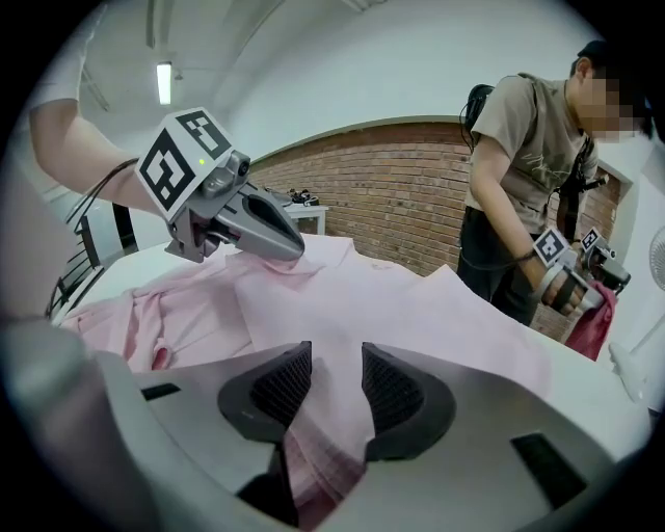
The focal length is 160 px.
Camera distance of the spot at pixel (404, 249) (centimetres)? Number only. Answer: 114.3
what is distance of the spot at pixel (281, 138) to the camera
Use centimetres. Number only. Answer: 145.4
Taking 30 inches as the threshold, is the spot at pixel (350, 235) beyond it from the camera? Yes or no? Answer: yes
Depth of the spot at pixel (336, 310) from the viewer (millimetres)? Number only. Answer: 156
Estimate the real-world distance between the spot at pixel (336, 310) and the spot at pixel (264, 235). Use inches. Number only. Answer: 4.1
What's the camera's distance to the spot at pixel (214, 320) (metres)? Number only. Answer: 0.139
